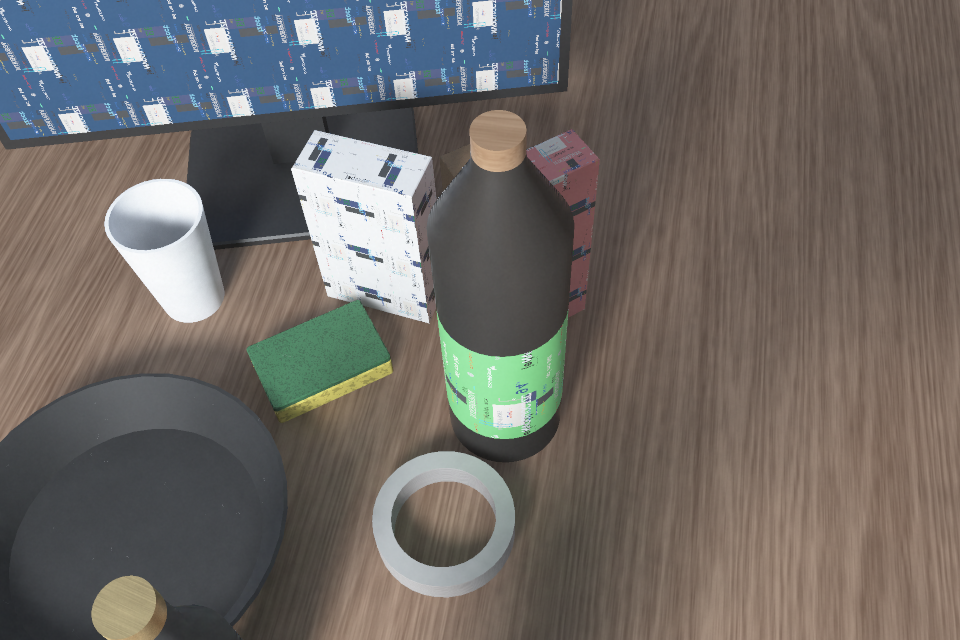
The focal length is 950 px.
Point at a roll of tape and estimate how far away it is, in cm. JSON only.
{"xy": [427, 475], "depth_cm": 71.4}
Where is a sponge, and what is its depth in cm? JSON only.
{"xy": [320, 360], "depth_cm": 76.2}
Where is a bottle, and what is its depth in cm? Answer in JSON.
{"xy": [502, 293], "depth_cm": 54.9}
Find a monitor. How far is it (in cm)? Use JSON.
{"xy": [265, 81], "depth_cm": 81.0}
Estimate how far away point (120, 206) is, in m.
0.755
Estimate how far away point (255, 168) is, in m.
0.903
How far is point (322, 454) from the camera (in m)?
0.744
